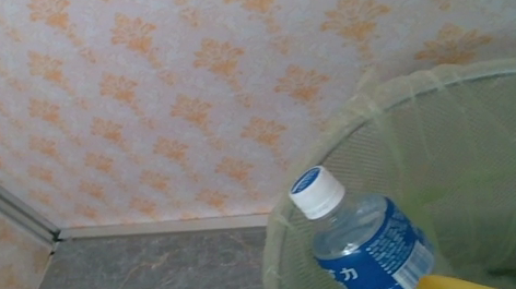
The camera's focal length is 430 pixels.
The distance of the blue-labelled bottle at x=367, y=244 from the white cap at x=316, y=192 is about 4 centimetres.
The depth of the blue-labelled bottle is 26 centimetres.
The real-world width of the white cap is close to 3 centimetres.
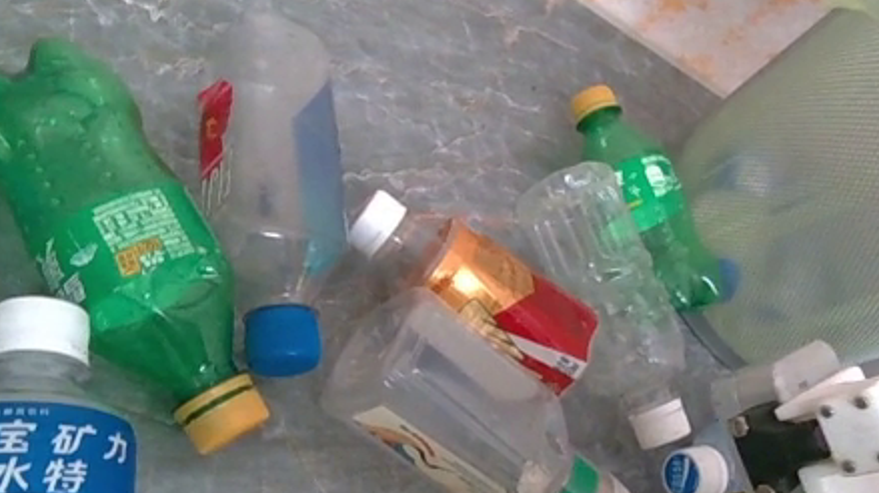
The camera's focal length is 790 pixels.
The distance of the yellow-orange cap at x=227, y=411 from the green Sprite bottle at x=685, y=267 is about 30 centimetres.
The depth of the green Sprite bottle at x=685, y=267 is 48 centimetres.
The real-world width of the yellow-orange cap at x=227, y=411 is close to 2 centimetres.
